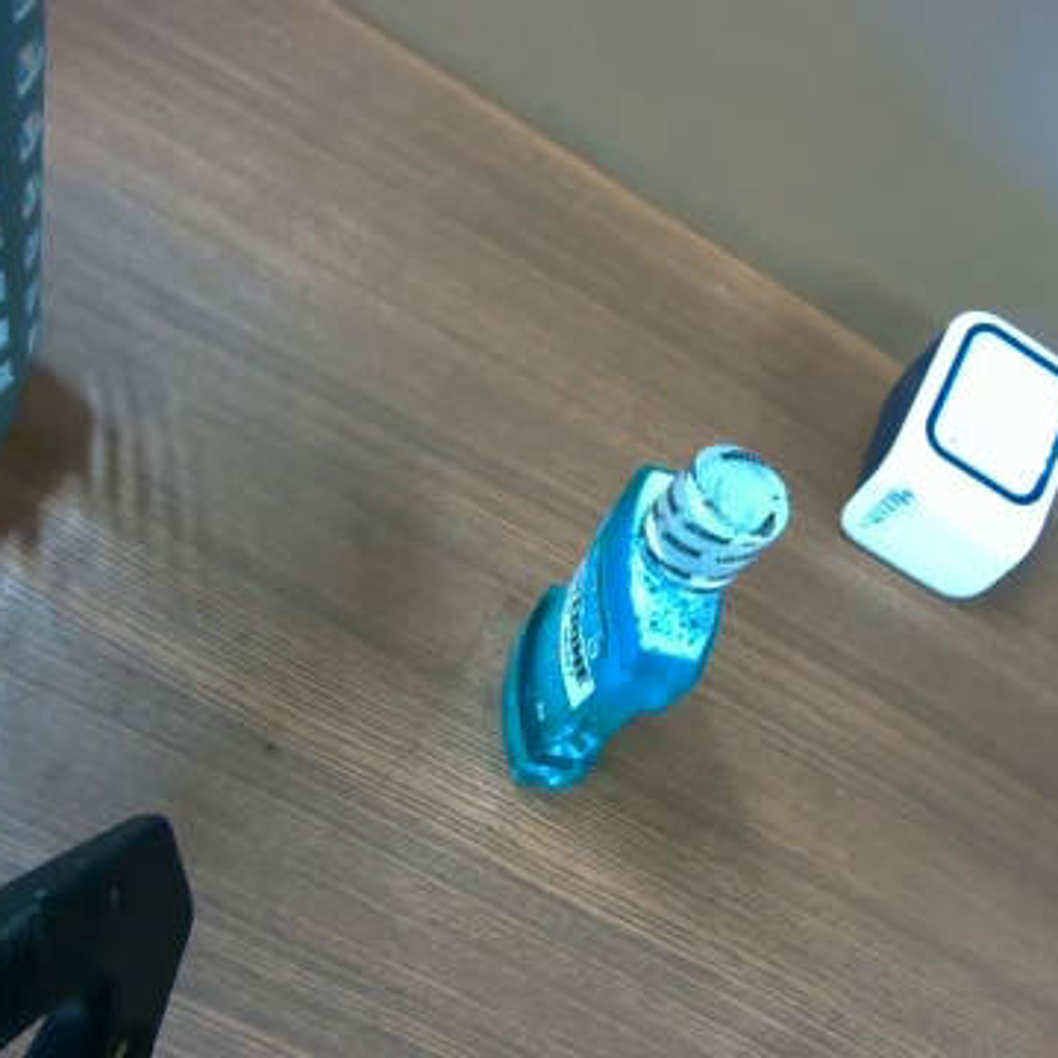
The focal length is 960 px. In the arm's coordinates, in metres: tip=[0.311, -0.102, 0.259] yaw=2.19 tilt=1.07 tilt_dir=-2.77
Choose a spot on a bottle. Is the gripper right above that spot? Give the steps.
Bottle: pixel (612, 650)
Spot straight below the gripper: (321, 1044)
Offset right in the picture ≈ 0.052 m
Offset up in the picture ≈ 0.102 m
Picture right, in the arm's axes = (cos(yaw), sin(yaw)) = (cos(2.19), sin(2.19)) = (-0.580, 0.814)
Picture up, in the arm's axes = (-sin(yaw), cos(yaw)) = (-0.814, -0.580)
Move = offset right × picture right + offset up × picture up = 0.052 × (-0.580, 0.814) + 0.102 × (-0.814, -0.580) = (-0.113, -0.017) m
Target = tip + move = (0.311, -0.102) + (-0.113, -0.017) = (0.198, -0.119) m
Length of the move = √((-0.113)² + (-0.017)²) = 0.114 m
Lined up (within 0.02 m)? 0.114 ≥ 0.02, so no
